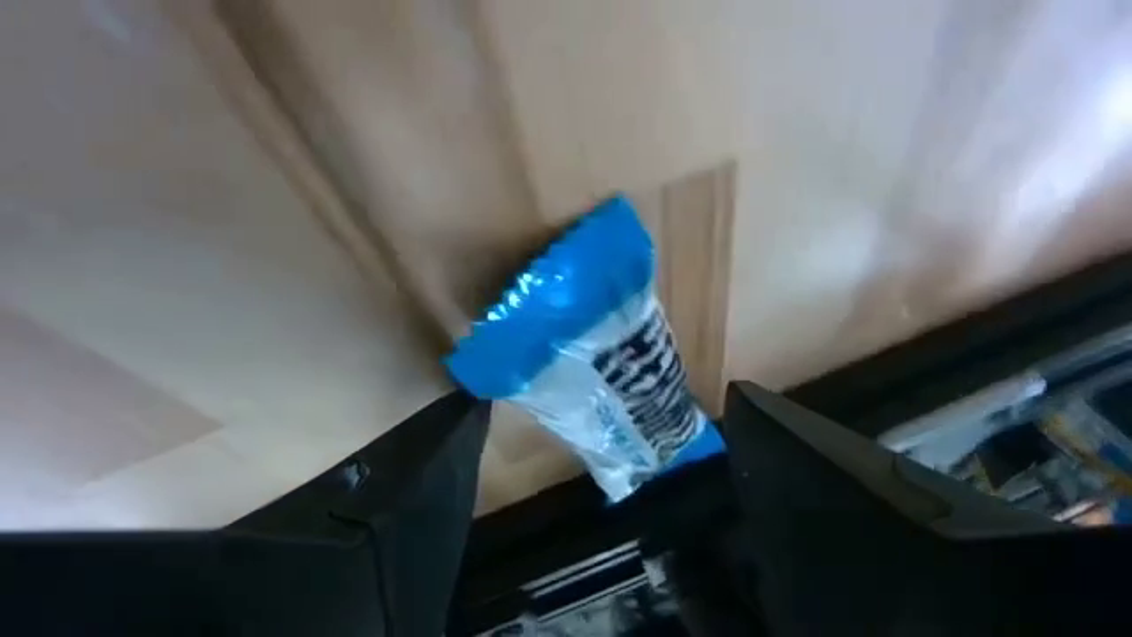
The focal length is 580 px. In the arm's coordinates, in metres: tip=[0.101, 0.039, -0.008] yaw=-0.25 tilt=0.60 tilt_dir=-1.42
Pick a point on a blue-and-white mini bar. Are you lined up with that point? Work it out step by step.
Blue-and-white mini bar: at (584, 361)
Going straight down, the gripper lands at: (620, 413)
Offset right in the picture: about -0.008 m
Offset up in the picture: about 0.023 m
Picture right, in the arm's axes = (cos(yaw), sin(yaw)) = (cos(-0.25), sin(-0.25)) = (0.969, -0.247)
Picture up, in the arm's axes = (-sin(yaw), cos(yaw)) = (0.247, 0.969)
Move = offset right * picture right + offset up * picture up = -0.008 * (0.969, -0.247) + 0.023 * (0.247, 0.969) = (-0.002, 0.024) m
Target = tip + move = (0.101, 0.039) + (-0.002, 0.024) = (0.099, 0.063) m
Distance to move = sqrt((-0.002)^2 + 0.024^2) = 0.024 m
Lined up (within 0.02 m)? 0.024 >= 0.02, so no
